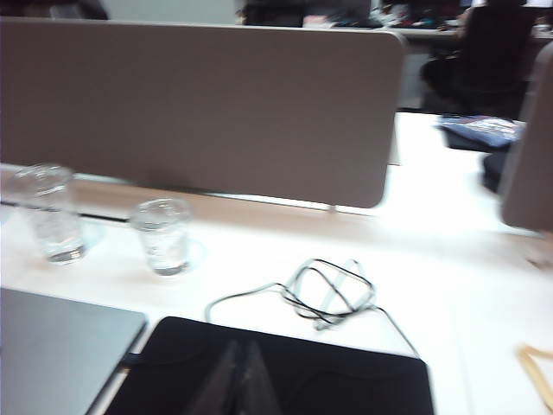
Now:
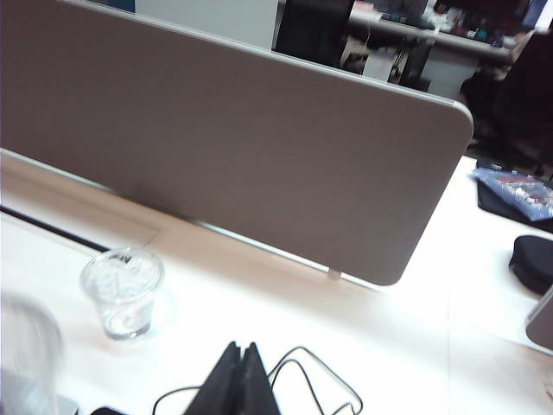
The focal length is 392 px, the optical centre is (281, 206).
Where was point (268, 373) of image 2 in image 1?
[292, 278]
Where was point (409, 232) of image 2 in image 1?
[383, 150]
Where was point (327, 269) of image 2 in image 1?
[324, 207]
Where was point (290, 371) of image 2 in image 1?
[308, 274]
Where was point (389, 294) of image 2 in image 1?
[381, 215]
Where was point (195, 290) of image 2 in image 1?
[219, 237]
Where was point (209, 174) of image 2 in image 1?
[211, 142]
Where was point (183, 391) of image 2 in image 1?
[230, 298]
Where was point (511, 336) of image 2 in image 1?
[490, 228]
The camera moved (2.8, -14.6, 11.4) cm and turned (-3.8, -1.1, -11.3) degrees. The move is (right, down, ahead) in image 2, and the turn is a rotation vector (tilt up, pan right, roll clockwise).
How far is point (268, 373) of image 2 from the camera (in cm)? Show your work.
In image 1: (292, 278)
Lens distortion: small
Corrected for the turn = (292, 278) rotated by (3.8, 1.1, 11.3) degrees = (288, 253)
Shift in y = 253 - 373 = -120 px
Pixels from centre = 253 - 206 = 47 px
Depth = (focal length * move down - pixels from centre * move ahead) / shift = (392 * (-14.6) - 47 * 11.4) / (-120) = (-5723.2 - 535.8) / (-120) = -6259 / (-120) = 52.2 cm
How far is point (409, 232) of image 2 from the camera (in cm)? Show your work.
In image 1: (383, 150)
Lens distortion: small
Corrected for the turn = (383, 150) rotated by (3.8, 1.1, 11.3) degrees = (404, 145)
Shift in y = 145 - 232 = -87 px
Pixels from centre = 145 - 206 = -61 px
Depth = (focal length * move down - pixels from centre * move ahead) / shift = (392 * (-14.6) - (-61) * 11.4) / (-87) = (-5723.2 - (-695.4)) / (-87) = -5027.8 / (-87) = 57.8 cm
